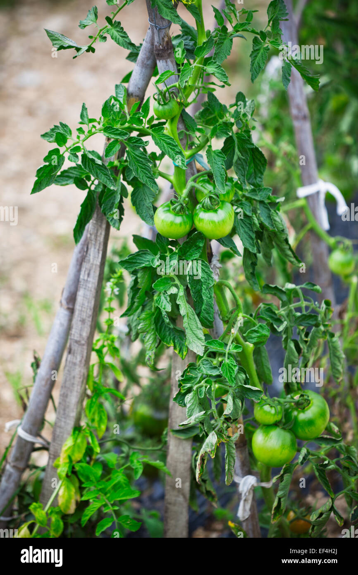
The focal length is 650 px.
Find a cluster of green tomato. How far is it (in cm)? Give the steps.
Position in the image: (200, 215)
Opposite edges: (156, 227), (230, 203)
Size in pixels = √((230 − 156)² + (227 − 203)²) = 78 px
Physical size ≈ 9.6 cm
Depth = focal length × physical size ÷ size in pixels = 650 × 9.6 ÷ 78 = 80.0 cm
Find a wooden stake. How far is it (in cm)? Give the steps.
Position in the image: (88, 301)
Opposite edges: (44, 501), (147, 32)
Size in pixels = √((147 − 44)² + (501 − 32)²) = 480 px
Physical size ≈ 73.9 cm
Depth = focal length × physical size ÷ size in pixels = 650 × 73.9 ÷ 480 = 100.1 cm
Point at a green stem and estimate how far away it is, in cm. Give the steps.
Position in the image: (271, 501)
Opposite edges: (260, 463), (282, 536)
Size in pixels = √((282 − 260)² + (536 − 463)²) = 76 px
Physical size ≈ 11.8 cm
Depth = focal length × physical size ÷ size in pixels = 650 × 11.8 ÷ 76 = 100.9 cm
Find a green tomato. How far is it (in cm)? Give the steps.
Position in the image: (273, 445)
Opposite edges: (252, 437), (295, 454)
Size in pixels = √((295 − 252)² + (454 − 437)²) = 46 px
Physical size ≈ 6.3 cm
Depth = focal length × physical size ÷ size in pixels = 650 × 6.3 ÷ 46 = 89.0 cm
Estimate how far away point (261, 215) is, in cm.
88.5
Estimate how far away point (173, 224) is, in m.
0.81
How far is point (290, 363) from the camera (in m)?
0.93
